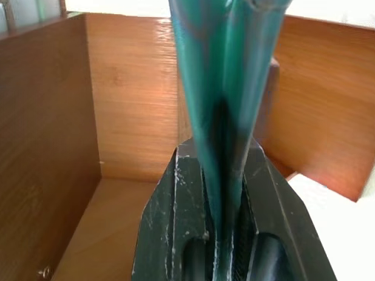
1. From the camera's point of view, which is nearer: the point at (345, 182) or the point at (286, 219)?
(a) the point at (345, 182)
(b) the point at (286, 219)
b
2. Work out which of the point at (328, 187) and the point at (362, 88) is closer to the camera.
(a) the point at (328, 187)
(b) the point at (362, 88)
b
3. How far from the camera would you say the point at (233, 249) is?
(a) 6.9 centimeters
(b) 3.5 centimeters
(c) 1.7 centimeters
a
